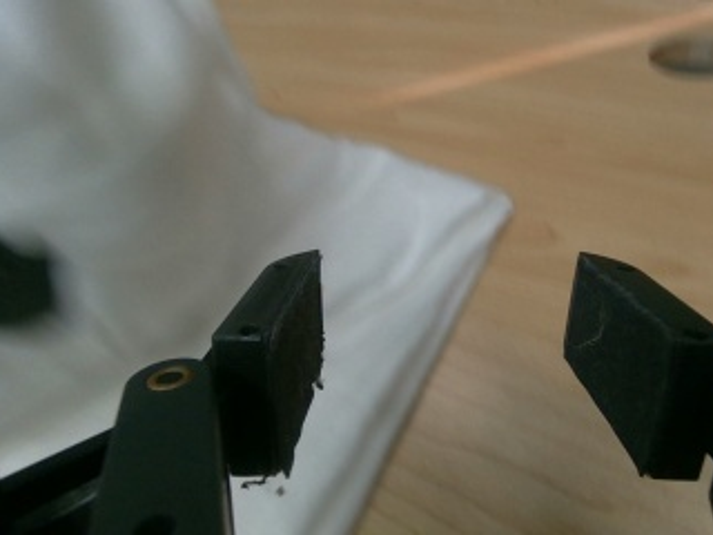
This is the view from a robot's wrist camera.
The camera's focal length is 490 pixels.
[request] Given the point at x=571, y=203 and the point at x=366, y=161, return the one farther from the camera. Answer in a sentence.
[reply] Of the two, the point at x=571, y=203 and the point at x=366, y=161, the farther is the point at x=366, y=161.
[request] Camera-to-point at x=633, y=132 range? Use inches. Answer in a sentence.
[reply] Relative to the camera, the point at x=633, y=132 sits at a depth of 8.9 inches.
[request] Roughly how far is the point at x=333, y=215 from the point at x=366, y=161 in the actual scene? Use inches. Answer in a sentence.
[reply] The distance of the point at x=333, y=215 from the point at x=366, y=161 is about 1.7 inches.
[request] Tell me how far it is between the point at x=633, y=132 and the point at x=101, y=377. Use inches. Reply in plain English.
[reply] Straight-line distance, the point at x=633, y=132 to the point at x=101, y=377: 10.3 inches.
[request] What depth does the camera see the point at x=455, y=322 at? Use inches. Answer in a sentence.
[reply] Judging by eye, the point at x=455, y=322 is 6.9 inches from the camera.
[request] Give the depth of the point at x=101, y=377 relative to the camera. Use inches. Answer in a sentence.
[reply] From where the picture was taken, the point at x=101, y=377 is about 7.8 inches away.
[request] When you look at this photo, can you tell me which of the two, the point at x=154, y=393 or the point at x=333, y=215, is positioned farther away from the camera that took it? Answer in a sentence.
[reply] Measured from the camera, the farther of the point at x=154, y=393 and the point at x=333, y=215 is the point at x=333, y=215.
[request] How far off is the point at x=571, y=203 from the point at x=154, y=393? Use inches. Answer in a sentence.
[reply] As the crow flies, the point at x=154, y=393 to the point at x=571, y=203 is 7.5 inches.
